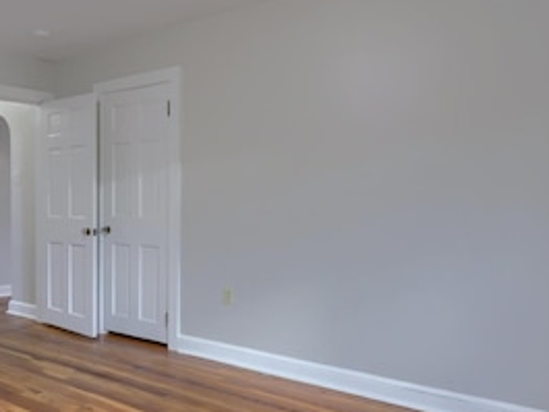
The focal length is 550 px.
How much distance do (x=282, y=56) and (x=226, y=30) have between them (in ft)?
1.70

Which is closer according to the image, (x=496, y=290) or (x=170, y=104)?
(x=496, y=290)

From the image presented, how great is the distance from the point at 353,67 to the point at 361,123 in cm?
35

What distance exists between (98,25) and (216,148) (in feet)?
4.39

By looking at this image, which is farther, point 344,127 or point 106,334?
point 106,334

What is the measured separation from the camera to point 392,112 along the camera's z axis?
135 inches

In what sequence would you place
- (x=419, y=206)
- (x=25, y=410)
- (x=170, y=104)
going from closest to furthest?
(x=25, y=410) < (x=419, y=206) < (x=170, y=104)

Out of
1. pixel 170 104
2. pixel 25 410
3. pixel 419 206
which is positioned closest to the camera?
pixel 25 410

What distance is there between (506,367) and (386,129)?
1387 millimetres

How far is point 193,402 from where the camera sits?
3229mm

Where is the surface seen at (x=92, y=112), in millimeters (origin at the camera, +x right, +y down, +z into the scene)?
(-1577, -806, 4452)

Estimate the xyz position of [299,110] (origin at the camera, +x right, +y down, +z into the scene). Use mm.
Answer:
(126, -635, 3706)

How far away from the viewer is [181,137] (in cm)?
415

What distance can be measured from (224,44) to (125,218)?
1653mm

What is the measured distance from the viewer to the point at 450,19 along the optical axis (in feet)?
10.7

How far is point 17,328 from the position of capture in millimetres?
4659

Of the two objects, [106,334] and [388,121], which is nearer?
[388,121]

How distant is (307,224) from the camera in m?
3.69

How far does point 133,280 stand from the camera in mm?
4487

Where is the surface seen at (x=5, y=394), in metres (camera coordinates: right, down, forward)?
(-1.62, 1.14, 3.07)

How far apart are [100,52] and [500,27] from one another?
304 centimetres

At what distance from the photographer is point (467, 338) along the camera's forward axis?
3.29 meters

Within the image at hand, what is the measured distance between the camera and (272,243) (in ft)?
12.5
